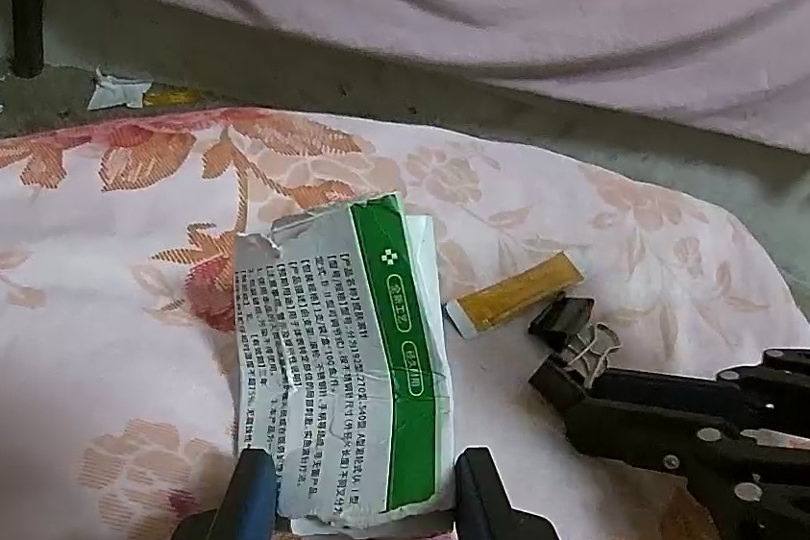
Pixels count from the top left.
the green-and-white sachet len (centimeters): 7.1
